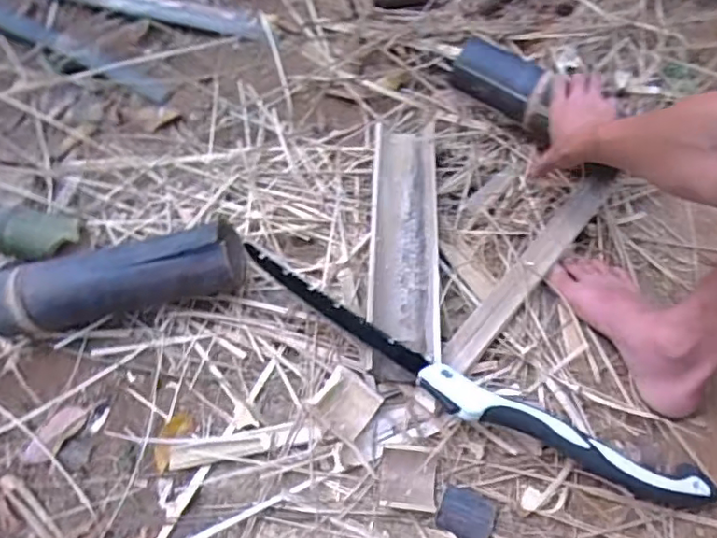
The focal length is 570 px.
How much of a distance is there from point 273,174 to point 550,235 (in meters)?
0.416

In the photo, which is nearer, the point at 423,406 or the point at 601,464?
the point at 601,464

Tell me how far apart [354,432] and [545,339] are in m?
0.262

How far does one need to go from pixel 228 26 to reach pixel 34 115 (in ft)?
1.228

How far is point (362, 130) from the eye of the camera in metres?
0.902

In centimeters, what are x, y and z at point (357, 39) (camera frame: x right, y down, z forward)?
(-0.1, -40.3, 101.3)

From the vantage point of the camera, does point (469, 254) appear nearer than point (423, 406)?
No

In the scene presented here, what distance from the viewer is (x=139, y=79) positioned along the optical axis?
1.056 metres

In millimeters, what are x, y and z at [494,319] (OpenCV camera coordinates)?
(171, 64, 709)

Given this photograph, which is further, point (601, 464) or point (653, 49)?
point (653, 49)

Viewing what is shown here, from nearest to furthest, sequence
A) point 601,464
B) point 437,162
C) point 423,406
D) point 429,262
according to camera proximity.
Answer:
1. point 601,464
2. point 423,406
3. point 429,262
4. point 437,162

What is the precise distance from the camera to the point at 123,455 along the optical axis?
0.702 metres

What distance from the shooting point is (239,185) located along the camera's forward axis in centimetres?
86.7

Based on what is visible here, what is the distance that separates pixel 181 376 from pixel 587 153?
21.82 inches

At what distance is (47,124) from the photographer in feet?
3.346

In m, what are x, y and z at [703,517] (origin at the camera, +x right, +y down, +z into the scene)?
(0.371, 0.268, 0.590)

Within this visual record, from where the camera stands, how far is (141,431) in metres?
0.709

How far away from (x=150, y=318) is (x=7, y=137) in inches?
18.73

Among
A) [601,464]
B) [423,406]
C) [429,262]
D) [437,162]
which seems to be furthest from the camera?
[437,162]

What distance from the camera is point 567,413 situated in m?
0.664

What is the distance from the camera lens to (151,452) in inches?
27.43

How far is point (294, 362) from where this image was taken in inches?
28.53

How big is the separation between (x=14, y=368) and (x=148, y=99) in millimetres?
494
